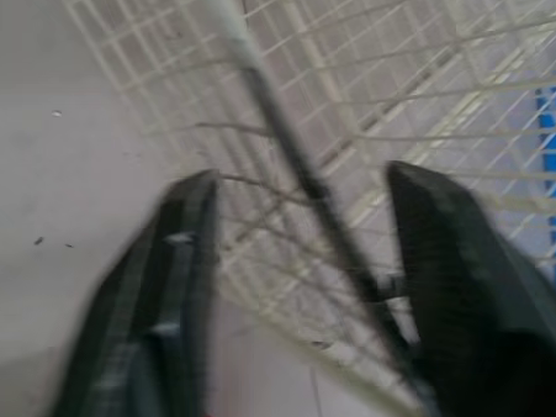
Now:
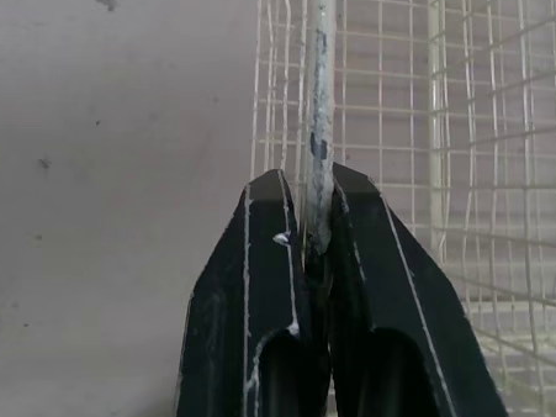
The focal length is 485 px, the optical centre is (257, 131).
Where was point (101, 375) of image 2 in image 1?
out of view
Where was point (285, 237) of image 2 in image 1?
on the gripper
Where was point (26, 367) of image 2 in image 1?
out of view
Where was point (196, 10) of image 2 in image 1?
out of view
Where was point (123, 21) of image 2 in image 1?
out of view
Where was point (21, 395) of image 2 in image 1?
out of view
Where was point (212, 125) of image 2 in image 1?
out of view
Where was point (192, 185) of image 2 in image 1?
out of view
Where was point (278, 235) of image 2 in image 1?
on the gripper
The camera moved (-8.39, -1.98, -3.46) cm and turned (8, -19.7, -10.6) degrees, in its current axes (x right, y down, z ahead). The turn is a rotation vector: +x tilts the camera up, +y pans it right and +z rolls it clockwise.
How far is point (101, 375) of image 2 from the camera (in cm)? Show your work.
In image 1: out of view, so can't triangulate
Depth by eye ≈ 16.3 cm
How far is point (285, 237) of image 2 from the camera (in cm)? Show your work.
In image 1: it moves with the camera, so can't triangulate
Depth by eye ≈ 6.8 cm
